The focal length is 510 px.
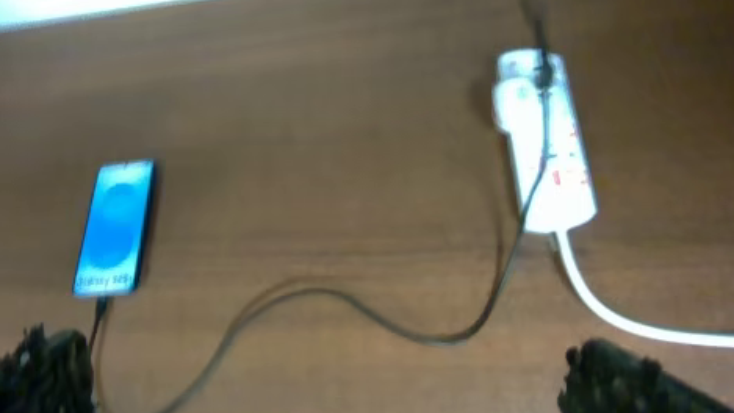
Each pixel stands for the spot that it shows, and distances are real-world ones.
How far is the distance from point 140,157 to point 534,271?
461mm

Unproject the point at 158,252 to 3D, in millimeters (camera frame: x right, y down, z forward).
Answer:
(-229, 51, 548)

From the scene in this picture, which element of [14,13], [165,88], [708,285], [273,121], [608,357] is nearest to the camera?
[608,357]

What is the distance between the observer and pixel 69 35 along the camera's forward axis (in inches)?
27.45

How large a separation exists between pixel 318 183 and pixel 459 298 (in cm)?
18.8

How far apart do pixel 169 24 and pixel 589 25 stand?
538mm

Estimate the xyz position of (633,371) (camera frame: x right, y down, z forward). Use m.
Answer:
(0.041, 0.025, 0.081)

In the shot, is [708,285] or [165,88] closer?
[708,285]

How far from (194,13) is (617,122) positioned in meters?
0.548

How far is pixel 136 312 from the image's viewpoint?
525 millimetres

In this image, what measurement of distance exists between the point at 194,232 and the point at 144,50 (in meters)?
0.289

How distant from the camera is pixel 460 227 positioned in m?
0.512

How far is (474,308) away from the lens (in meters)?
0.482

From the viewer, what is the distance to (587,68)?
1.833 ft

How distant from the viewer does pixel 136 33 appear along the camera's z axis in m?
0.679

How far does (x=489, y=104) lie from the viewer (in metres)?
0.559

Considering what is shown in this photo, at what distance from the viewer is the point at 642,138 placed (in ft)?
1.705

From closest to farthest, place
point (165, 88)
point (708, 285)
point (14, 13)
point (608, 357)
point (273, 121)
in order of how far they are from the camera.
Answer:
point (608, 357) → point (708, 285) → point (273, 121) → point (165, 88) → point (14, 13)

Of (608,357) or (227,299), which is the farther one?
(227,299)

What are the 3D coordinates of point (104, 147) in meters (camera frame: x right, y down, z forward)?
(-0.329, -0.073, 0.612)

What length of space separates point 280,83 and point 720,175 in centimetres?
46.9

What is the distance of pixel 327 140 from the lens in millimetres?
570
